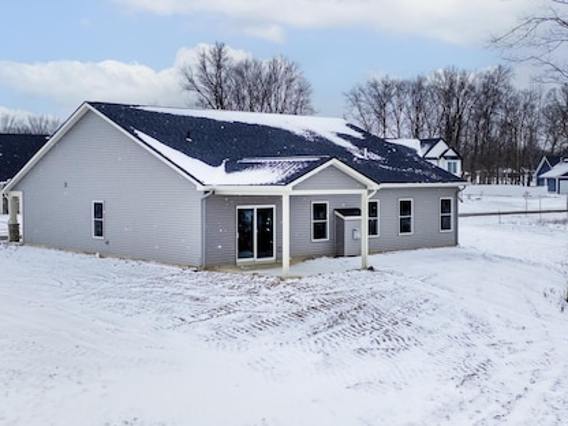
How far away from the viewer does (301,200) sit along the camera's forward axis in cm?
2035

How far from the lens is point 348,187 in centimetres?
1924

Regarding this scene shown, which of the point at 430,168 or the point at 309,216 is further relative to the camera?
the point at 430,168

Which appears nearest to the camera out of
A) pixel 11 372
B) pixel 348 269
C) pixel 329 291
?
pixel 11 372

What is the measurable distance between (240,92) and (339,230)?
48.2 meters

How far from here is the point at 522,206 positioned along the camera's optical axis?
5239cm

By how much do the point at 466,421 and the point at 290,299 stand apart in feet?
19.6

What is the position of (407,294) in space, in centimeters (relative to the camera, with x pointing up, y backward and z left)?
(-184, -1565, -280)

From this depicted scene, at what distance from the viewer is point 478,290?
1695 cm

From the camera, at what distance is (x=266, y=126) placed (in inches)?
995

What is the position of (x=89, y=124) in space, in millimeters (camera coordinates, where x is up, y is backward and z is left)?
(2890, -22168, 6384)

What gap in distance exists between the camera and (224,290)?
50.5ft

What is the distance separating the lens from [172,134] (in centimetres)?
2136

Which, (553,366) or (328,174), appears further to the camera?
(328,174)

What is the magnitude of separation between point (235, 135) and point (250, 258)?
217 inches

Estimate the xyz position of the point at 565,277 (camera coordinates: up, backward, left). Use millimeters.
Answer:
(-1899, -20349, -8263)

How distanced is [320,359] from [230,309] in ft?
10.3

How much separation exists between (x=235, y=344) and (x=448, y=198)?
1532 cm

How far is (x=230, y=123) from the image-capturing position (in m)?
24.1

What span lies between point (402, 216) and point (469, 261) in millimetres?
3107

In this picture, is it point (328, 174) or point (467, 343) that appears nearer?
point (467, 343)

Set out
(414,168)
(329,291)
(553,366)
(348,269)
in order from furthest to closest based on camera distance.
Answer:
1. (414,168)
2. (348,269)
3. (329,291)
4. (553,366)

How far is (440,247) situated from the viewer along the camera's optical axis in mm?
24691
